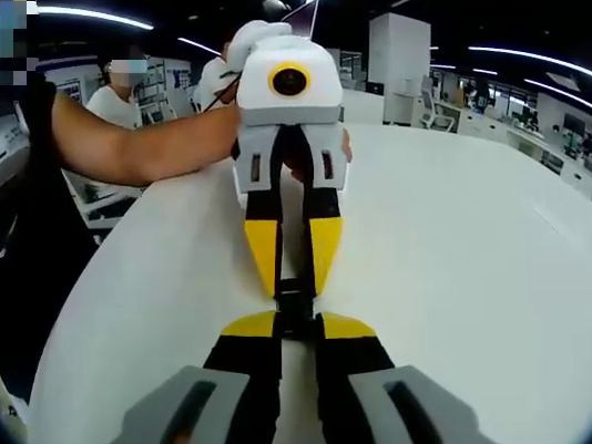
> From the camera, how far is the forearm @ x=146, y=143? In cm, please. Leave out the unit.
26.9
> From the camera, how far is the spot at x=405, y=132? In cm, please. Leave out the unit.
55.0
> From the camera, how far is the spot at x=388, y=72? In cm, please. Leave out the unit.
346.9
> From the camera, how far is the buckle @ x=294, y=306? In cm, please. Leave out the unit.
13.3
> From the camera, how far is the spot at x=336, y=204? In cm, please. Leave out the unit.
15.1
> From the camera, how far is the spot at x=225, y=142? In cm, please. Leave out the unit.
28.5
